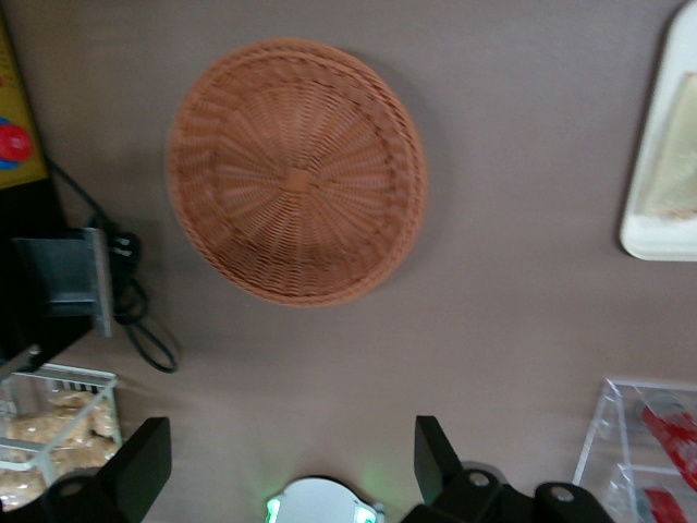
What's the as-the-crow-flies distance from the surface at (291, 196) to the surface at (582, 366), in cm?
44.3cm

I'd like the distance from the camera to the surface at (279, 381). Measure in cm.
64.4cm

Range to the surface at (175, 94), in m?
0.496m

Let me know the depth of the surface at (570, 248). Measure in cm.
50.5cm

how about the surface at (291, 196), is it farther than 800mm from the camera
no

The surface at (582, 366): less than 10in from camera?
no

